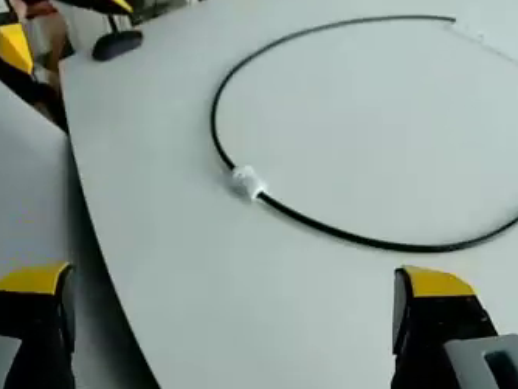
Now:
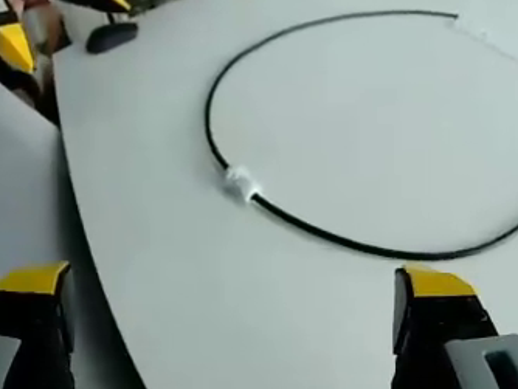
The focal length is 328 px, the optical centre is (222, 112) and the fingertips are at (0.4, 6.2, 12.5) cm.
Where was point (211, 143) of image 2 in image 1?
[217, 145]
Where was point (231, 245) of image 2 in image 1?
[237, 244]
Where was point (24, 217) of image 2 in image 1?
[33, 219]
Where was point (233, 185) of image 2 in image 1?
[239, 184]
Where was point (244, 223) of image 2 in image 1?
[250, 222]
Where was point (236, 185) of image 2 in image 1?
[243, 185]
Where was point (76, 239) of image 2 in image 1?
[86, 239]
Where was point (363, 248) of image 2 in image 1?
[367, 242]
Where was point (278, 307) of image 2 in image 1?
[285, 302]
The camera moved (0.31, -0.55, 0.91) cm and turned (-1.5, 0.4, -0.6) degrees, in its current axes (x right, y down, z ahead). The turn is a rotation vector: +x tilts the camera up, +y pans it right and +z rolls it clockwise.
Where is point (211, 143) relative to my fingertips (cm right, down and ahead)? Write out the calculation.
Match in image 1: (217, 145)
Lens distortion: small
Corrected for the turn = (217, 145) rotated by (1.5, -0.4, 0.6) degrees = (214, 136)
Parallax in y = 136 - 143 = -7 px, too small to triangulate
Depth by eye: about 31.0 cm
Right of the camera = (x - centre x) * depth / focal length = (211 - 222) * 31.0 / 328 = -1.0 cm
Down from the camera = (y - centre y) * depth / focal length = (143 - 112) * 31.0 / 328 = 2.9 cm
Offset = (right, down, depth) - fingertips = (-1.0, 2.9, 31.0) - (0.4, 6.2, 12.5) = (-1.4, -3.3, 18.5) cm
Between the fingers? no
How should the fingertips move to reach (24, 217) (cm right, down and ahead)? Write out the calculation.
Match in image 1: (33, 219)
Lens distortion: too large to triangulate
Depth by eye: about 25.7 cm
Right of the camera: about -18.7 cm
Down from the camera: about 9.9 cm
Offset = (right, down, depth) - fingertips = (-18.7, 9.9, 25.7) - (0.4, 6.2, 12.5) = (-19.1, 3.7, 13.2) cm
Between the fingers? no
